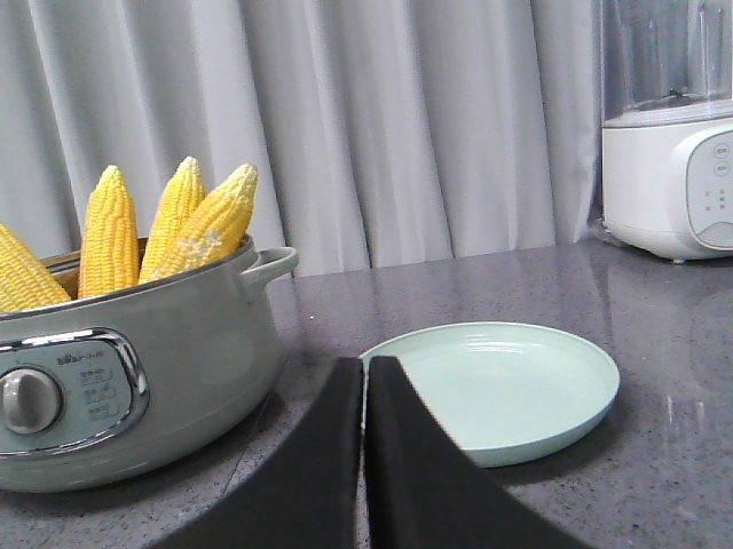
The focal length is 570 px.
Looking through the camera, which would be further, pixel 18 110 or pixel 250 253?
pixel 18 110

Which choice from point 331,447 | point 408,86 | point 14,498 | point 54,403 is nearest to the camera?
point 331,447

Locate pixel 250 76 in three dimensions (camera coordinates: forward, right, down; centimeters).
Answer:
(81.6, -16.8, -25.9)

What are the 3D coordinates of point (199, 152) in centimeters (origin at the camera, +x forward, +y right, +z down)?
(86.4, -25.4, -15.8)

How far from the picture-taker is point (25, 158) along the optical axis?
2.880ft

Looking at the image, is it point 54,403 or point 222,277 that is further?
point 222,277

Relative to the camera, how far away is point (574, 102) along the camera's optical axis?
31.95 inches

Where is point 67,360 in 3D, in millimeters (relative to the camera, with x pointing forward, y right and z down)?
(344, -180, 62)

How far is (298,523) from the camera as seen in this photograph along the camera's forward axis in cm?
6.3

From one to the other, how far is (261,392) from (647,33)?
25.47 inches

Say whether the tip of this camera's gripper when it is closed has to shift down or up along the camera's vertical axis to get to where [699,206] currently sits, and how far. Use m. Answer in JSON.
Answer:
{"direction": "up", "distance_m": 0.086}

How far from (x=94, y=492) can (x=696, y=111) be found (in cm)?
69.5

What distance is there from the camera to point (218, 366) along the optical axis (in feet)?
1.30

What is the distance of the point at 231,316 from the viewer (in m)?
0.41

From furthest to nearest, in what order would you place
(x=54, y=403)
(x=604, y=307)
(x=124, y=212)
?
(x=604, y=307) → (x=124, y=212) → (x=54, y=403)

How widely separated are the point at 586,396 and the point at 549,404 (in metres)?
0.03

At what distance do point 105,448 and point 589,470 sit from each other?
293 millimetres

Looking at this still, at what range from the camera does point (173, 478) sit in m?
0.39

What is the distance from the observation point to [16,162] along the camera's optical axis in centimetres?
87.5

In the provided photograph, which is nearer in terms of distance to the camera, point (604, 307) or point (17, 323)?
point (17, 323)

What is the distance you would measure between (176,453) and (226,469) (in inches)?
1.38

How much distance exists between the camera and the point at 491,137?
0.84 m

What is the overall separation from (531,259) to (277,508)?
0.78m

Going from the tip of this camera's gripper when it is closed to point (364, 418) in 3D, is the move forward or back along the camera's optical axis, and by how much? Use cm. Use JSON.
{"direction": "back", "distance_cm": 2.0}

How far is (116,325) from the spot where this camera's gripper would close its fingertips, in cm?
28.2

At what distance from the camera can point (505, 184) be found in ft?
2.79

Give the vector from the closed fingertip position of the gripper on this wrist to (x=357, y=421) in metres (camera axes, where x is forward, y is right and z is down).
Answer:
(-0.030, -0.002, -0.004)
